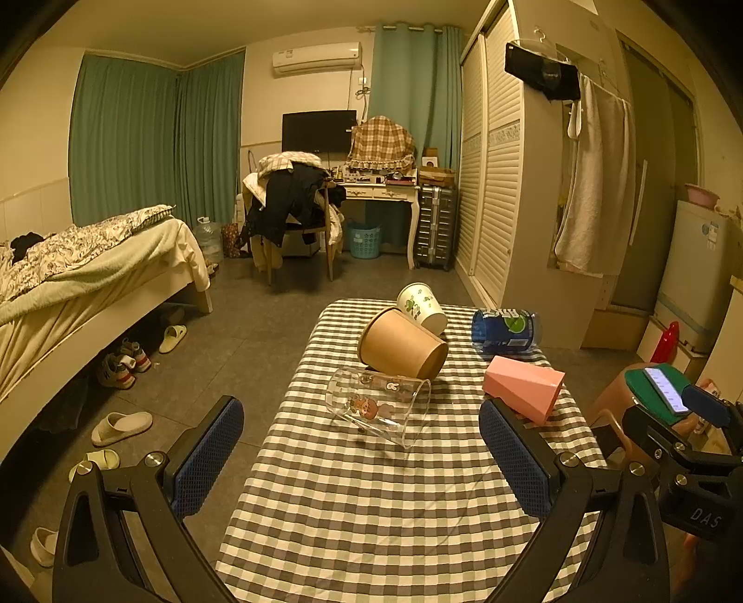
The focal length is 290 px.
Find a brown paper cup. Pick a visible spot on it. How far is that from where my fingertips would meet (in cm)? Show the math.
Where the fingertips would meet: pixel (360, 392), depth ≈ 13.1 cm
Brown paper cup: pixel (402, 346), depth ≈ 33.2 cm
Ahead = object depth - fingertip depth = 33.2 - 13.1 = 20.1 cm
Right of the fingertips ≈ 4.8 cm
Down from the fingertips ≈ -0.1 cm
Distance = √(ahead² + right² + down²) = √(20.1² + 4.8² + (-0.1)²) = 20.7 cm
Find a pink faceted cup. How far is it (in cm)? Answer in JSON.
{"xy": [525, 388], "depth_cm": 28.3}
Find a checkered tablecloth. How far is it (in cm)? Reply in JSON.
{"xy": [372, 510], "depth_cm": 20.7}
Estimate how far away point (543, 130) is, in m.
0.858
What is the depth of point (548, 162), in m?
0.923
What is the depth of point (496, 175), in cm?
144.2
